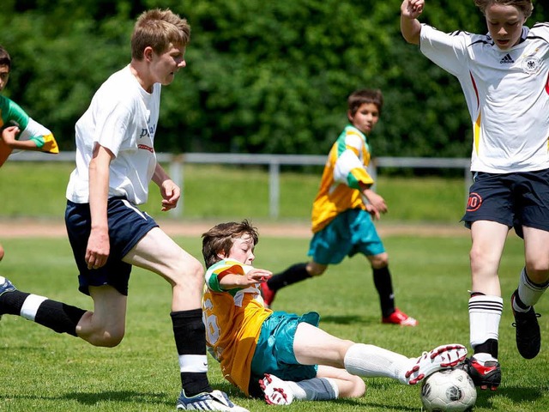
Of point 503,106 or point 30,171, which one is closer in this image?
point 503,106

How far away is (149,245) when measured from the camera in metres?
7.97

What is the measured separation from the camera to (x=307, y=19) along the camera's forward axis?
48.8m

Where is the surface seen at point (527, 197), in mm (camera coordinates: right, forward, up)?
(1393, 8992, 45)

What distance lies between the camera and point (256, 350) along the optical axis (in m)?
8.68

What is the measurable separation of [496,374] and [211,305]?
5.65 feet

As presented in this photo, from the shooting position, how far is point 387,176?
135 ft

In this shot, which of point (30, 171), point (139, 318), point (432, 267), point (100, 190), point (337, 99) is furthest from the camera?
point (337, 99)

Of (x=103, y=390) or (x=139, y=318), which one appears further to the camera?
(x=139, y=318)

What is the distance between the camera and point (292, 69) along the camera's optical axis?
48.4 meters

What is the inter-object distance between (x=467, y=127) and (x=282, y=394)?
39.7 meters

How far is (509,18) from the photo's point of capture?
29.2 feet

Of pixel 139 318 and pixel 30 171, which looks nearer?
pixel 139 318

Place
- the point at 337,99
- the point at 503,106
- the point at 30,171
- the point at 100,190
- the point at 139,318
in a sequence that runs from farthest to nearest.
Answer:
the point at 337,99
the point at 30,171
the point at 139,318
the point at 503,106
the point at 100,190

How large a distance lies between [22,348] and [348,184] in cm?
369

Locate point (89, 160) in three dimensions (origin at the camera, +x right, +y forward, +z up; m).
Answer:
(-0.93, 8.25, 0.23)

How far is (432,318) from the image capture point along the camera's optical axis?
49.8 ft

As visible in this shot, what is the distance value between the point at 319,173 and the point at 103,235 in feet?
114

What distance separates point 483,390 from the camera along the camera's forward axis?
9.29 m

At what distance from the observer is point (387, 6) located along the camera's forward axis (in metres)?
48.3

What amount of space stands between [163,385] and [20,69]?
41.3 m

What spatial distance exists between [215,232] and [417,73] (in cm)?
3924

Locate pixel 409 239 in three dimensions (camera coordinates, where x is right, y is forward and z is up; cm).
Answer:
(284, 3428, -69)
